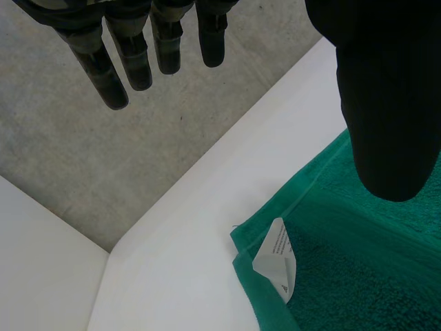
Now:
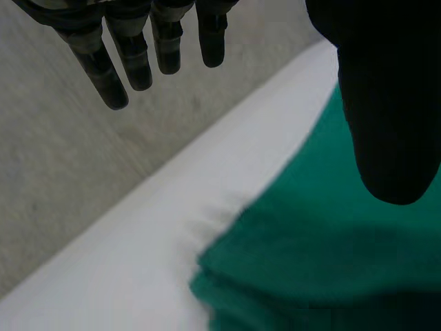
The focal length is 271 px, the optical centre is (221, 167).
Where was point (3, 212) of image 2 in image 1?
[160, 121]
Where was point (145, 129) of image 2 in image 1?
[266, 38]
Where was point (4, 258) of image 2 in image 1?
[165, 159]
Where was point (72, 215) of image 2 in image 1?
[209, 124]
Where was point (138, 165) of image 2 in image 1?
[261, 76]
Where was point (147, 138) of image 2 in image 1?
[268, 47]
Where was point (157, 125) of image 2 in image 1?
[277, 33]
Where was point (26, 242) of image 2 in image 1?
[178, 146]
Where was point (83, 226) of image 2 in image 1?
[219, 133]
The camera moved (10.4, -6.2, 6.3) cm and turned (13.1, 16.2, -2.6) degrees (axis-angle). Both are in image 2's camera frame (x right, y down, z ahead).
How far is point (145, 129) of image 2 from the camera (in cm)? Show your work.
In image 1: (266, 38)
Lens distortion: small
With the camera's turn undone = (266, 38) rotated by (-13.1, -16.2, 2.6) degrees = (192, 109)
Parallax in x = 192 - 145 = 47 px
Pixels from centre = 192 - 221 = -29 px
Depth = (focal length · move right - pixels from centre · move ahead) / parallax = (271 · 10.4 - (-29) · 6.3) / 47 = (2818.4 - (-182.7)) / 47 = 3001.1 / 47 = 63.9 cm
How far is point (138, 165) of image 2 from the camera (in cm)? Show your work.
In image 1: (261, 76)
Lens distortion: small
With the camera's turn undone = (261, 76) rotated by (-13.1, -16.2, 2.6) degrees = (186, 142)
Parallax in x = 186 - 138 = 48 px
Pixels from centre = 186 - 221 = -35 px
Depth = (focal length · move right - pixels from centre · move ahead) / parallax = (271 · 10.4 - (-35) · 6.3) / 48 = (2818.4 - (-220.5)) / 48 = 3038.9 / 48 = 63.3 cm
